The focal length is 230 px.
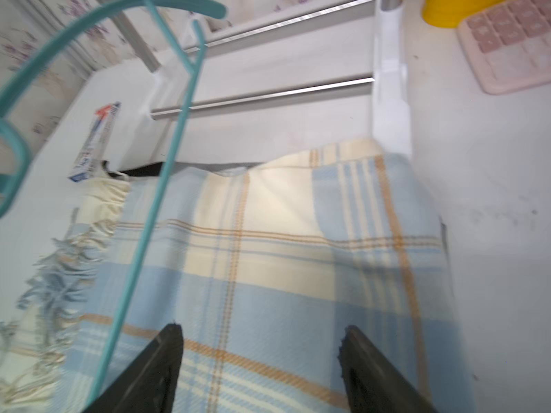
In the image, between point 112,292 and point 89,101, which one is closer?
point 112,292

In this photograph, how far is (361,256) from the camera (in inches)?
7.09

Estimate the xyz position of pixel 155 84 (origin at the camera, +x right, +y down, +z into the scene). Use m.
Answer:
(-0.213, -0.200, 0.391)

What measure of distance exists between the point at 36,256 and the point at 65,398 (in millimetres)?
263

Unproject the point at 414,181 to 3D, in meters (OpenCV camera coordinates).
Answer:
(0.100, -0.017, 0.179)

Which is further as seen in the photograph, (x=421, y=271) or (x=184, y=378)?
(x=184, y=378)

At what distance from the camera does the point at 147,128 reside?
14.34 inches

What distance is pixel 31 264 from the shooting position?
1.150ft

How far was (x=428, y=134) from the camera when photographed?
250mm

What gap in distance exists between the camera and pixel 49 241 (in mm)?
362

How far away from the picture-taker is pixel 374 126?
22.4 centimetres

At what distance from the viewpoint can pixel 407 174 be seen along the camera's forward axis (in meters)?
0.181

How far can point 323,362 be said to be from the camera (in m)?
0.163

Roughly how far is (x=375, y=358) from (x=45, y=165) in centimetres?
70.7

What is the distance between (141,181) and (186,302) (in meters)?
0.182

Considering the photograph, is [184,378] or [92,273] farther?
[92,273]
